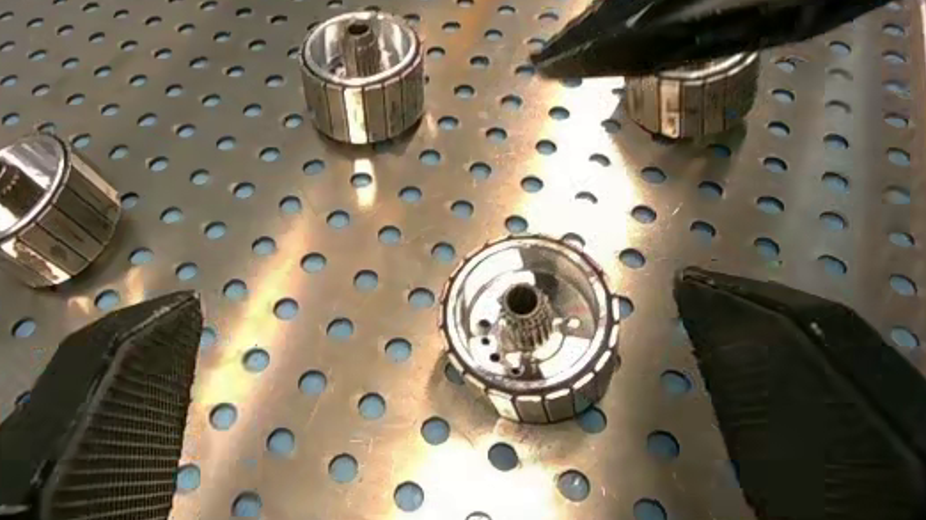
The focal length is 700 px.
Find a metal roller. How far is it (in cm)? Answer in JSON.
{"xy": [360, 61], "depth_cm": 20.0}
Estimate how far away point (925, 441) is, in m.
0.06
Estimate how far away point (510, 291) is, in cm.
14.2
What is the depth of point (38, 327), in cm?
18.3
